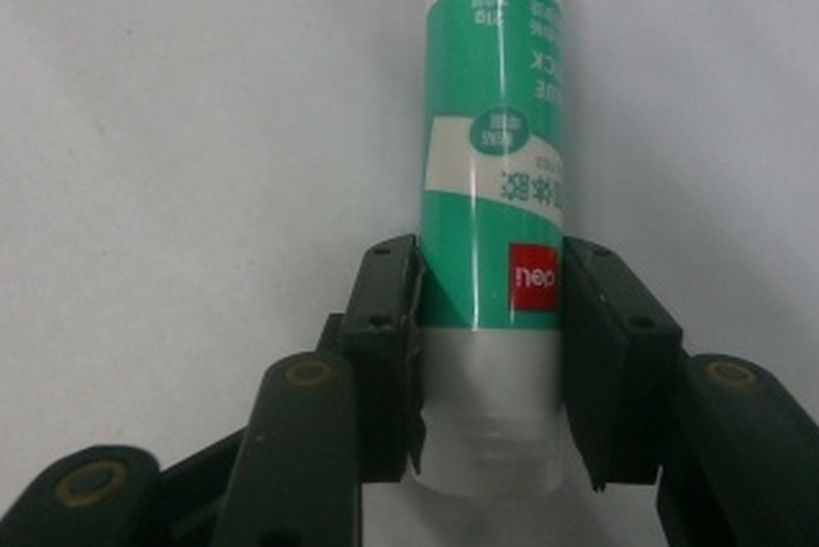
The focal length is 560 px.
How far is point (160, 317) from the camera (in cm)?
10.8
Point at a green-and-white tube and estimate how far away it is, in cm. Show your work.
Pixel: (494, 165)
Edges: (422, 222), (560, 223)
Apparent size = sqrt((560 - 422)^2 + (223 - 222)^2) = 138 px
Real size ≈ 2.0 cm
Depth = focal length * real size / apparent size = 560 * 2.0 / 138 = 8.1 cm
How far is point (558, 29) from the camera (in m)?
0.083
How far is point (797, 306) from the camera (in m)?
0.112
